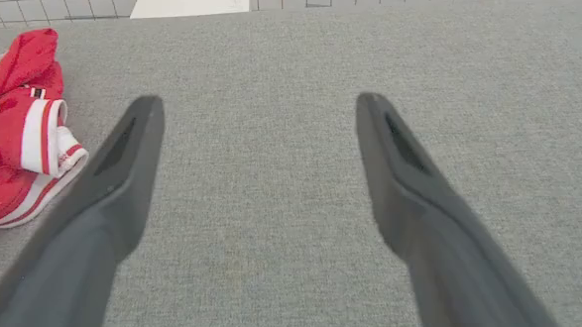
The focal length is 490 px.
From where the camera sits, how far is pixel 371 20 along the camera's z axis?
41.3 centimetres

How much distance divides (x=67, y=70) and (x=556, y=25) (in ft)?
1.308

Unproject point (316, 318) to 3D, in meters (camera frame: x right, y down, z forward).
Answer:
(0.011, 0.067, 0.231)

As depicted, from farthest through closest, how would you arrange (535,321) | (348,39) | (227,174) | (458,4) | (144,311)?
(458,4) → (348,39) → (227,174) → (144,311) → (535,321)

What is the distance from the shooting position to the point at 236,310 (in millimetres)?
233

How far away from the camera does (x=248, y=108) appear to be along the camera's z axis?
1.064 ft

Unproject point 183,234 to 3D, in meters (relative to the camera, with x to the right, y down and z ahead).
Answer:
(-0.056, 0.036, 0.258)

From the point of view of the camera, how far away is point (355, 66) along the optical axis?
35.6 centimetres

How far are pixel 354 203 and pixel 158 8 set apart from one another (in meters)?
0.732

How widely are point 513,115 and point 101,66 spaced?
0.297 metres

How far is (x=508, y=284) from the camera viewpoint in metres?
0.069

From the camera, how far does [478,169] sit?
28.4 centimetres

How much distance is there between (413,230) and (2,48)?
44.1 cm

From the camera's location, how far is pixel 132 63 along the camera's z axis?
1.201ft

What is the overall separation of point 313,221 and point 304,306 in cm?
4.5

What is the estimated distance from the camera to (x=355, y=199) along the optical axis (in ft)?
0.888

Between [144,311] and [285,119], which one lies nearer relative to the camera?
[144,311]

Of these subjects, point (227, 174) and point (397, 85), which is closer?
point (227, 174)

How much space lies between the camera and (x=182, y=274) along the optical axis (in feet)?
0.799

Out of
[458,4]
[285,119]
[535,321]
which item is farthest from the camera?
[458,4]

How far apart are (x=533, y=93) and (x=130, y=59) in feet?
0.961

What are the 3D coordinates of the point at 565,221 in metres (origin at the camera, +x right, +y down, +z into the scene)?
(0.137, 0.027, 0.262)

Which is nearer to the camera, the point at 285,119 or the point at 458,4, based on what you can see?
the point at 285,119
